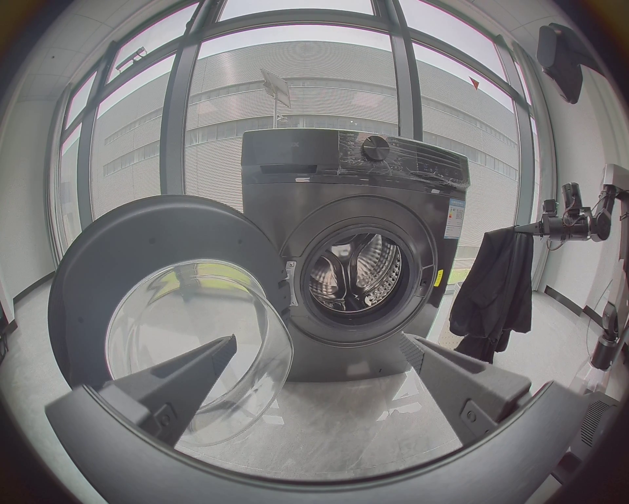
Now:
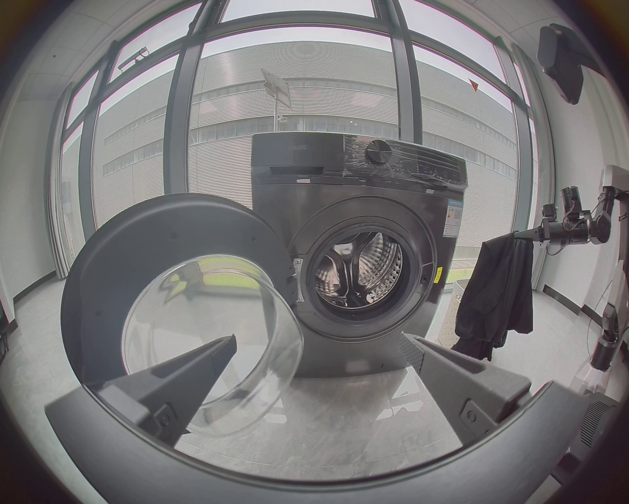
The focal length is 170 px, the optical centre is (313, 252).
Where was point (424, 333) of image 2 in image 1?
[424, 335]
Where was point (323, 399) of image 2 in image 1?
[319, 404]
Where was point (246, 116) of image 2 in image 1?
[243, 115]
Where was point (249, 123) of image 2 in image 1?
[248, 123]
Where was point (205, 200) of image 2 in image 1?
[187, 202]
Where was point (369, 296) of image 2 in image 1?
[367, 299]
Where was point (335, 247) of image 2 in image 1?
[332, 248]
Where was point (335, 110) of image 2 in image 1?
[333, 108]
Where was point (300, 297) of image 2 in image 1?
[293, 301]
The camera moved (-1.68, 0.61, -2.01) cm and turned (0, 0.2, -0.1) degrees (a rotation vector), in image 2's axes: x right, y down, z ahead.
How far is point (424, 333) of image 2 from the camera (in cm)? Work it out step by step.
In image 1: (424, 335)
Lens distortion: too large to triangulate
Depth by eye ≈ 54.2 cm
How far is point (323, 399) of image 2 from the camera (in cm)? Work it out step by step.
In image 1: (319, 404)
Lens distortion: too large to triangulate
Depth by eye ≈ 51.9 cm
